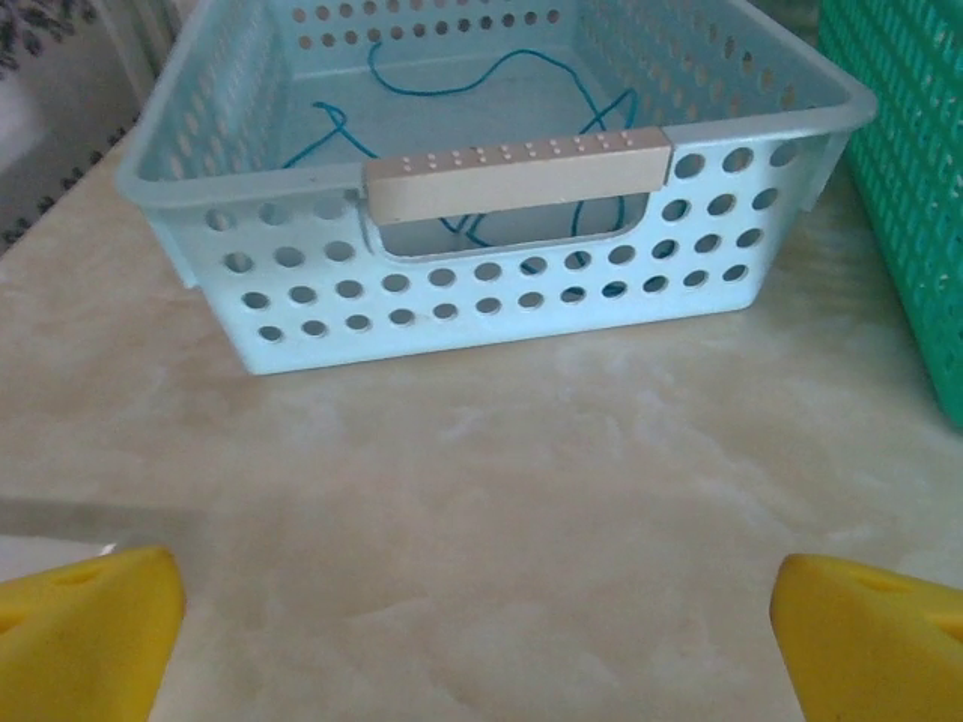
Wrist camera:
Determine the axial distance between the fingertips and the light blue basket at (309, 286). 4.0 in
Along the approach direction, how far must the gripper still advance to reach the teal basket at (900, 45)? 6.9 in
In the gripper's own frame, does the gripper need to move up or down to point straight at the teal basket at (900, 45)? Up
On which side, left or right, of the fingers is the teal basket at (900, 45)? Right
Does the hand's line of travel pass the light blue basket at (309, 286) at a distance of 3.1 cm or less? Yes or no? No
